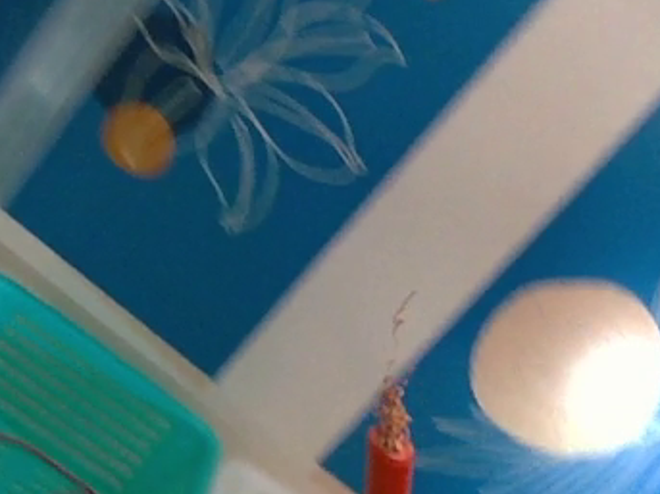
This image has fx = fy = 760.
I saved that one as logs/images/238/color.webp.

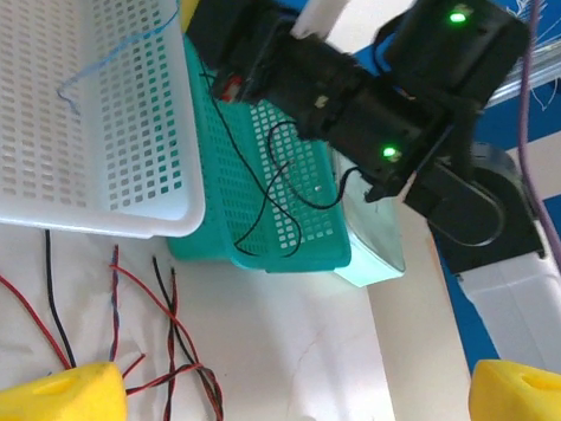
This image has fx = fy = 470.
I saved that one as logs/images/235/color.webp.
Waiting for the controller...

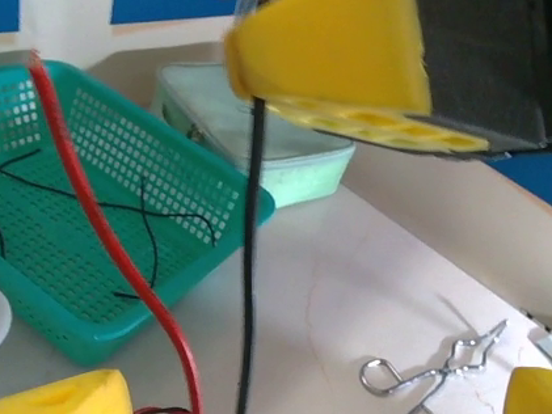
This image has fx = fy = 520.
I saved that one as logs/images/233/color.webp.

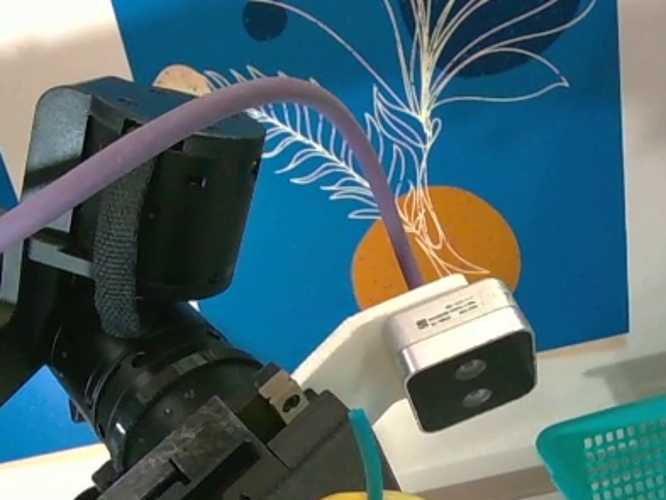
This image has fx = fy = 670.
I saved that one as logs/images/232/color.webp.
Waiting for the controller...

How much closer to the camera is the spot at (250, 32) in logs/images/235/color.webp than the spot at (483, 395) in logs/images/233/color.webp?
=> 0.257 m.
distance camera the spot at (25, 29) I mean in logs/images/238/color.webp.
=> 0.595 m.
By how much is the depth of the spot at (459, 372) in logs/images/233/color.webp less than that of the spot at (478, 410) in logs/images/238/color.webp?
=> 0.104 m.
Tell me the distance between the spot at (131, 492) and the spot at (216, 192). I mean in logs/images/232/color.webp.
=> 0.090 m.
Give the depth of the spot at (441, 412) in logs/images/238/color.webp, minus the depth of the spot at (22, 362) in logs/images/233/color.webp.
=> 0.239 m.
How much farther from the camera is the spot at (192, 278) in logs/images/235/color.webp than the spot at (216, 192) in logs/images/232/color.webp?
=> 0.307 m.
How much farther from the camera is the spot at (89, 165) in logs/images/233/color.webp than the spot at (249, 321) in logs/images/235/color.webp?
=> 0.097 m.
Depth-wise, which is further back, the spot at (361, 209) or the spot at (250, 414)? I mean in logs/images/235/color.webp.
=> The spot at (361, 209).
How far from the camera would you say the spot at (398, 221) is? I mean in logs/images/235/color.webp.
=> 0.955 m.
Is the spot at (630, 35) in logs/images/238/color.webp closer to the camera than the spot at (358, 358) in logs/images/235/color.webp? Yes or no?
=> Yes.
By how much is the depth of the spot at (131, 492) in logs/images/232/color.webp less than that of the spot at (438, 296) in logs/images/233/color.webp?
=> 0.518 m.
